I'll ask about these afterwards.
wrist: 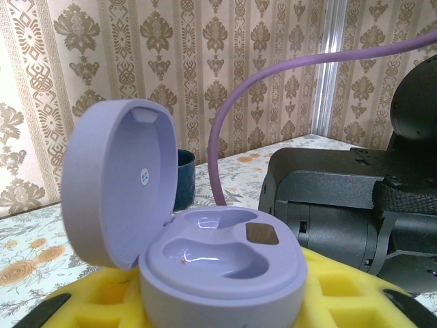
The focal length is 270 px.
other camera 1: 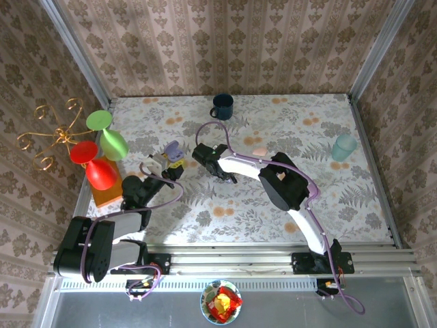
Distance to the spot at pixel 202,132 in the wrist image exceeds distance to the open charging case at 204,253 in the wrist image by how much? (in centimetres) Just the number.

59.0

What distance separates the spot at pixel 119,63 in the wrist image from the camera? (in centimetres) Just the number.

49.6

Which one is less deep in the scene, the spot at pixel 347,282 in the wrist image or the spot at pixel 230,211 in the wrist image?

spot at pixel 347,282 in the wrist image

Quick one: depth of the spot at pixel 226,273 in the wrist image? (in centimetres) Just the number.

6.0

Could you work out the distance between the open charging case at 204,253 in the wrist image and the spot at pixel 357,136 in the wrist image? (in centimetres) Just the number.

89.7

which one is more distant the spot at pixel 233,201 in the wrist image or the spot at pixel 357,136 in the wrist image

spot at pixel 357,136 in the wrist image

